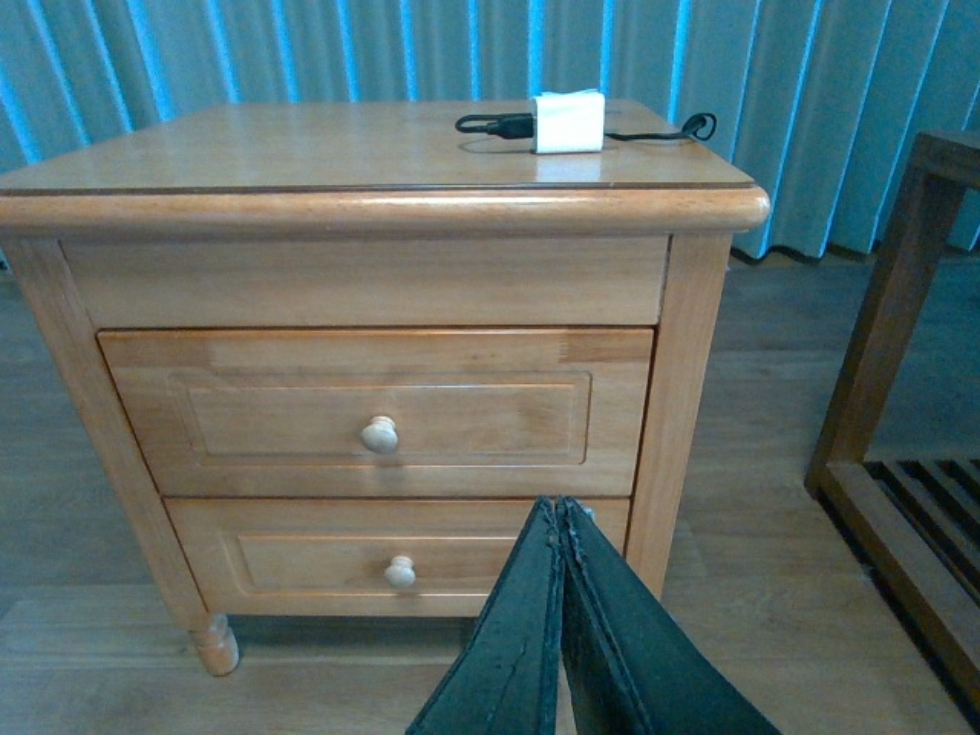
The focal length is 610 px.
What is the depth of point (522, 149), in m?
0.432
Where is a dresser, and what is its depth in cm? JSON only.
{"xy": [345, 329], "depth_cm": 39.8}
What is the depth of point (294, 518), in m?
0.486
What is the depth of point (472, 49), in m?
1.291
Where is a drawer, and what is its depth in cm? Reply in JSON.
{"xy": [250, 412], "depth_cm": 42.9}
